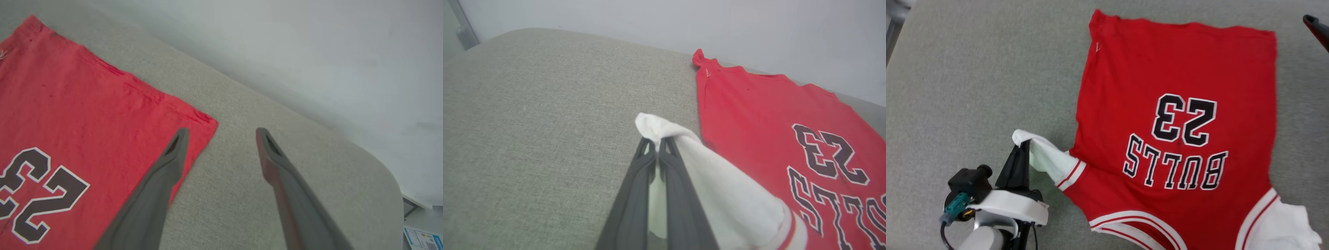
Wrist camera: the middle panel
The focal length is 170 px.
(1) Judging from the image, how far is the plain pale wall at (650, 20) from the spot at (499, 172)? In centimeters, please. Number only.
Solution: 49.6
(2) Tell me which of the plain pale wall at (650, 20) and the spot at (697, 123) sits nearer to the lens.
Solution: spot at (697, 123)
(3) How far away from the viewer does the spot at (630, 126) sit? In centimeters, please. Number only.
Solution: 19.7
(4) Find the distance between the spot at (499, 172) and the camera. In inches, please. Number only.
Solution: 5.5
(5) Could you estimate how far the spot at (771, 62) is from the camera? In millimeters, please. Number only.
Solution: 537
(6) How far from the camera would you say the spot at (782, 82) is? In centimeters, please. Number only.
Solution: 35.8
